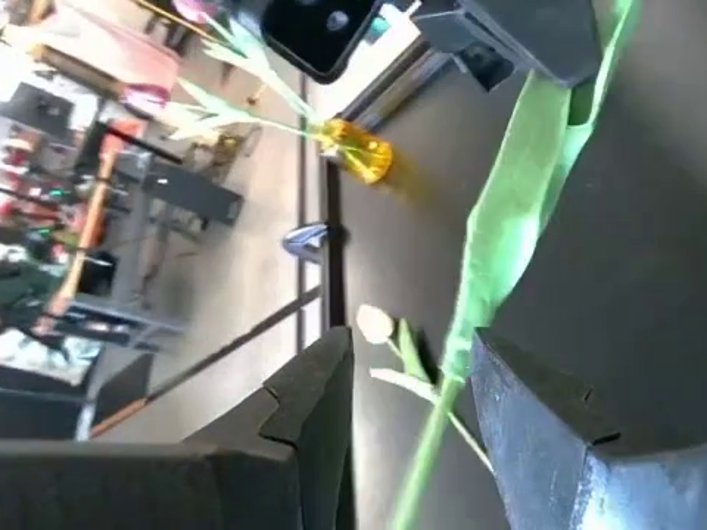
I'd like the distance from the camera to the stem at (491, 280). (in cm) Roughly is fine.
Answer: 12 centimeters or so.
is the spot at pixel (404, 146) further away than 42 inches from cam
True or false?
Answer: false
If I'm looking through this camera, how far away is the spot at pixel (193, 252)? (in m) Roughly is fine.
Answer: Its depth is about 4.11 meters.
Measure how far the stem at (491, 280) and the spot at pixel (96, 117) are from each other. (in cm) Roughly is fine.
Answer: Approximately 479 centimeters.
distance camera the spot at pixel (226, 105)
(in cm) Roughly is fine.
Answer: 61 centimeters.
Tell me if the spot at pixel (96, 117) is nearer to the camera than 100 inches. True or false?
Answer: false
